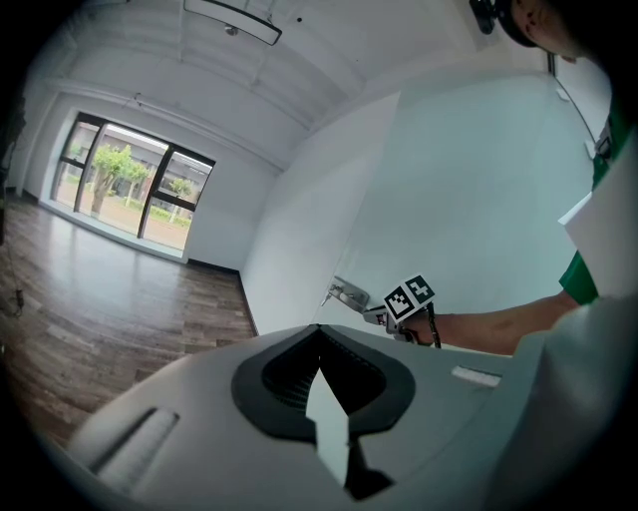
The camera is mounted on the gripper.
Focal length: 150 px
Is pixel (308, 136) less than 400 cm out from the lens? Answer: Yep.
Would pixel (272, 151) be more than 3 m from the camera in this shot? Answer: Nope.
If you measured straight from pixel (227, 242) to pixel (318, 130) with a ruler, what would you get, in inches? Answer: 85.5 in.
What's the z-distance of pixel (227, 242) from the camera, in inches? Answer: 85.0 in.
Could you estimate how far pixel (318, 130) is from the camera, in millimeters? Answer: 1822 mm.
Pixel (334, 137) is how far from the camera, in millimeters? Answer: 1319 mm.
